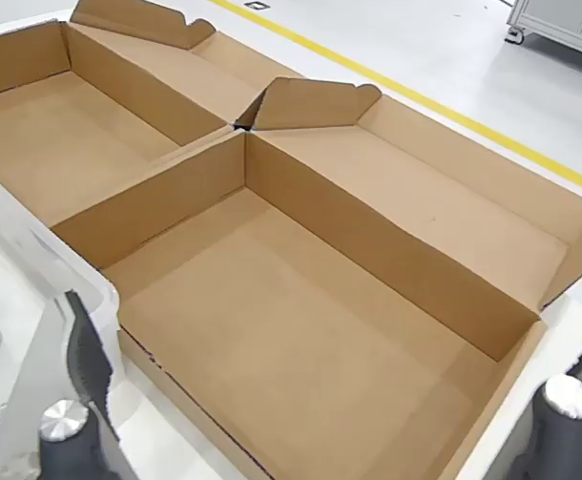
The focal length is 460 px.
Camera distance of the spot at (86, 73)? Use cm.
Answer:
roughly 61.0 cm
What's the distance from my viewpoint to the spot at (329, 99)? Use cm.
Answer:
roughly 53.3 cm
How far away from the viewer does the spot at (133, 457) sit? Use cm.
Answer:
roughly 30.7 cm
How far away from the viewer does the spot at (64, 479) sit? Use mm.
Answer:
roughly 75 mm
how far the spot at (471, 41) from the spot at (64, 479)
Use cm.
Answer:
roughly 296.6 cm
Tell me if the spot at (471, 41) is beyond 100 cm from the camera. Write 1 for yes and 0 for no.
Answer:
1
